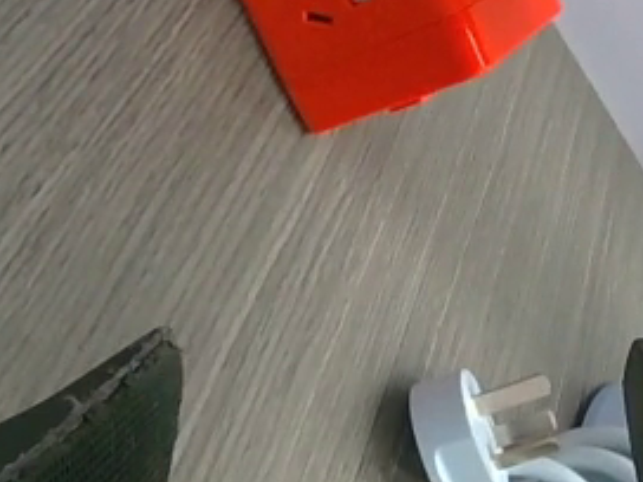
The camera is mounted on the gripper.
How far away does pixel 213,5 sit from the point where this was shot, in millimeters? 238
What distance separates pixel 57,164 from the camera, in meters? 0.196
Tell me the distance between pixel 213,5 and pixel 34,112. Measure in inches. 2.5
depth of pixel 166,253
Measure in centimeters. 21.2
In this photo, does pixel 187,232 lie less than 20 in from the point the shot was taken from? Yes.
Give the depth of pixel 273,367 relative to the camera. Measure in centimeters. 22.8
